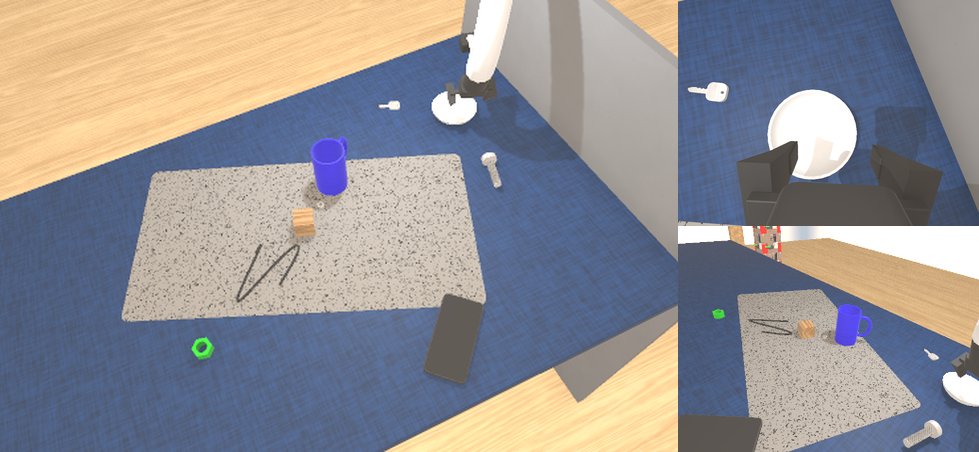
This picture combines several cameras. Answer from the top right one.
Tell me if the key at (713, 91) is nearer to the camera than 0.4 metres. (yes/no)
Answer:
yes
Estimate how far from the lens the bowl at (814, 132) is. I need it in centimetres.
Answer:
18.1 centimetres.
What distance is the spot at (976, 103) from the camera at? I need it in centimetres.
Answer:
Looks like 14.6 centimetres.
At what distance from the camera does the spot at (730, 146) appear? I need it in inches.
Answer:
Depth: 7.0 inches.
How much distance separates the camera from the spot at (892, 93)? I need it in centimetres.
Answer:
It's 19.8 centimetres away.
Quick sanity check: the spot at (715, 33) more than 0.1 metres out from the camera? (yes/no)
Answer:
yes
